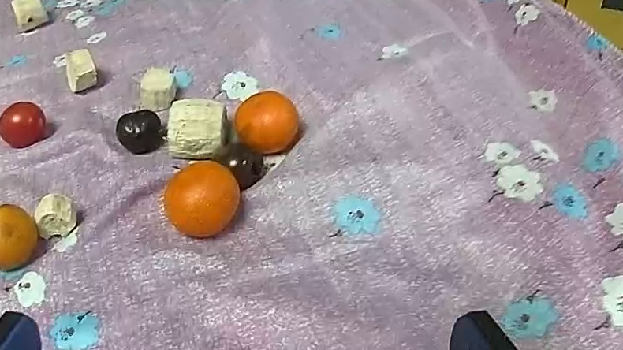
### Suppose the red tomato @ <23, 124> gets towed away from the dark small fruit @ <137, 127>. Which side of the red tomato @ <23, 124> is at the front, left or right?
left

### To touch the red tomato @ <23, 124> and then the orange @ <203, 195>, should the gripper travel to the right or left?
right

